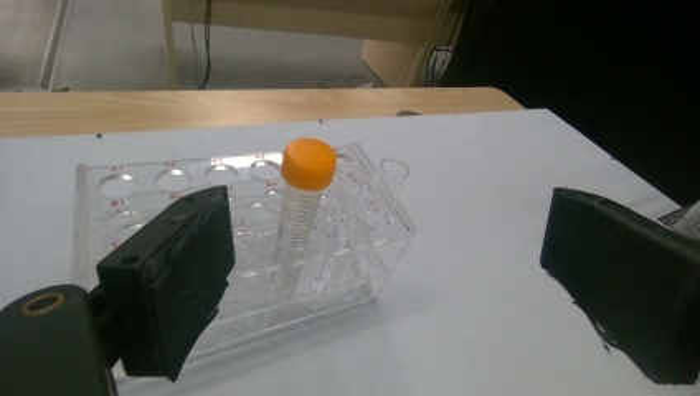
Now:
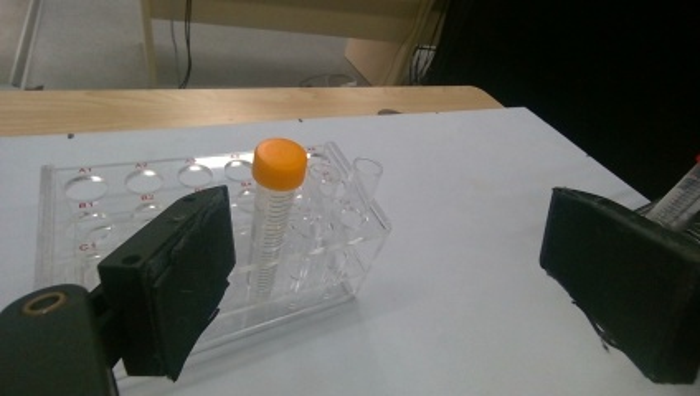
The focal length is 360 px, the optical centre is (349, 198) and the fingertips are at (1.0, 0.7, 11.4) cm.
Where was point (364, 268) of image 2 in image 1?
[386, 269]
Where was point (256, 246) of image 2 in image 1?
[282, 246]
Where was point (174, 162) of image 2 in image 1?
[200, 162]
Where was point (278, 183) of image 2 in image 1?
[307, 183]
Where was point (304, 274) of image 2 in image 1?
[327, 275]
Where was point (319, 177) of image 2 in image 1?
[344, 178]
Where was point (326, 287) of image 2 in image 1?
[348, 289]
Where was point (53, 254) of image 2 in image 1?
[88, 250]
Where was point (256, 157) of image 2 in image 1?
[286, 157]
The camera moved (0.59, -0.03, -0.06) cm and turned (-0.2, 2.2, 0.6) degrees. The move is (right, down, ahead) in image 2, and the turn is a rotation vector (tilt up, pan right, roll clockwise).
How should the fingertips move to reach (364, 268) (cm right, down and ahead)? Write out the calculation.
Match in image 1: (386, 269)
Lens distortion: small
Corrected for the turn = (386, 269) rotated by (0.2, -2.2, -0.6) degrees = (373, 267)
Shift in x = 373 - 364 = 9 px, too small to triangulate
Estimated depth ≈ 22.4 cm
Right of the camera = (x - centre x) · depth / focal length = (364 - 349) · 22.4 / 360 = 0.9 cm
Down from the camera = (y - centre y) · depth / focal length = (268 - 198) · 22.4 / 360 = 4.4 cm
From the fingertips = (right, down, depth) - fingertips = (0.9, 4.4, 22.4) - (1.0, 0.7, 11.4) = (-0.1, 3.7, 11.0) cm
Between the fingers? no
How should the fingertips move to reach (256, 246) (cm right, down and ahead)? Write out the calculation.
Match in image 1: (282, 246)
Lens distortion: small
Corrected for the turn = (282, 246) rotated by (0.2, -2.2, -0.6) degrees = (268, 246)
Shift in x = 268 - 256 = 12 px
Pixels from centre = 268 - 349 = -81 px
Depth = (focal length · move right - pixels from centre · move ahead) / shift = (360 · 0.59 - (-81) · (-0.06)) / 12 = (212.4 - 4.86) / 12 = 207.54 / 12 = 17.3 cm
Right of the camera = (x - centre x) · depth / focal length = (256 - 349) · 17.3 / 360 = -4.5 cm
Down from the camera = (y - centre y) · depth / focal length = (246 - 198) · 17.3 / 360 = 2.3 cm
From the fingertips = (right, down, depth) - fingertips = (-4.5, 2.3, 17.3) - (1.0, 0.7, 11.4) = (-5.5, 1.6, 5.9) cm
Between the fingers? no
